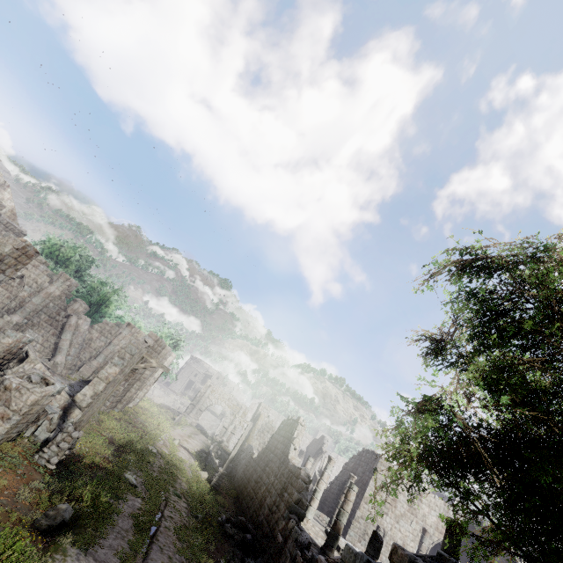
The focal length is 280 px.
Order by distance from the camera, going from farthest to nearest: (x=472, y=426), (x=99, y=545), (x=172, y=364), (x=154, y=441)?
(x=172, y=364) > (x=154, y=441) > (x=99, y=545) > (x=472, y=426)

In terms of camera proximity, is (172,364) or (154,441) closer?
(154,441)

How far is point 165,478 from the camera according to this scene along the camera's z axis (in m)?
15.3

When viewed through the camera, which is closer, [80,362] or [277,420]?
[80,362]

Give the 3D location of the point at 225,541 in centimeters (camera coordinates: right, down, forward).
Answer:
(-267, 1242, 1345)

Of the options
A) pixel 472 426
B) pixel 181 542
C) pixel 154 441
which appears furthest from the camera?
pixel 154 441

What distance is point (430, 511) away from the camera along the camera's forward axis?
977 inches

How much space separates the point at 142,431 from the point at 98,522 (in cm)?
1420

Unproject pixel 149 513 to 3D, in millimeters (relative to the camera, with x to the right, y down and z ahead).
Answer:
(-5225, 9148, 11109)

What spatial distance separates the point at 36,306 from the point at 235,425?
28762mm

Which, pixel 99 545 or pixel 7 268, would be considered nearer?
pixel 99 545

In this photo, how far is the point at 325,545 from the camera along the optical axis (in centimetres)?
1391

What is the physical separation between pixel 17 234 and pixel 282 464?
110 feet

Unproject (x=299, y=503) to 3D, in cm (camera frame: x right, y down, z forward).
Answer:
(85, 1052, 1333)

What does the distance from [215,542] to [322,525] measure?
11.8m

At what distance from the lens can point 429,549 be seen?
23.7 m

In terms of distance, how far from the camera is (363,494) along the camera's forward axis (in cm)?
2375

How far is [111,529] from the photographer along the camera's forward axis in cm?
875

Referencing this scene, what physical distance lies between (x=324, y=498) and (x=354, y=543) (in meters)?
6.95

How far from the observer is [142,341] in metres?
18.5

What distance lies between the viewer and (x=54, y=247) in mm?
36281

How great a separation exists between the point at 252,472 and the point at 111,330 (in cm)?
1893

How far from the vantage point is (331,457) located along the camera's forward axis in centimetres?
1852
